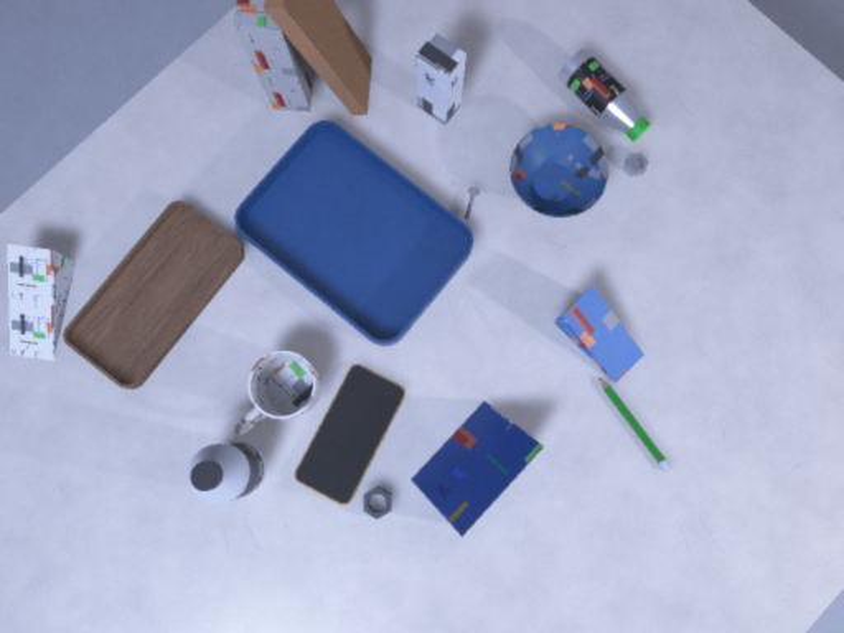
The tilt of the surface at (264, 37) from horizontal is 90 deg.
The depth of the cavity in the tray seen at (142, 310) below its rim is 1.3 centimetres.
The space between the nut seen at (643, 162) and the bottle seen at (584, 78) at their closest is 1.4 centimetres.
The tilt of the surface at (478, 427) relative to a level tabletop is 51 deg.
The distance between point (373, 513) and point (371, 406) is 12.4 centimetres.
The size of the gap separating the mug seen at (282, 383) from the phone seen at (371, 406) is 1.5 centimetres.
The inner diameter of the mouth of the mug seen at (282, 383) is 7.0 centimetres.
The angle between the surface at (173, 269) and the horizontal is 0 deg.
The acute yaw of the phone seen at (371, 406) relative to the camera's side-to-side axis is 63 deg.
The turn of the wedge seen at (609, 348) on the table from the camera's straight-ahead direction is 42 deg.
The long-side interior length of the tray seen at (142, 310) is 21.5 centimetres.
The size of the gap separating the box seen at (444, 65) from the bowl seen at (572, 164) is 9.5 centimetres.
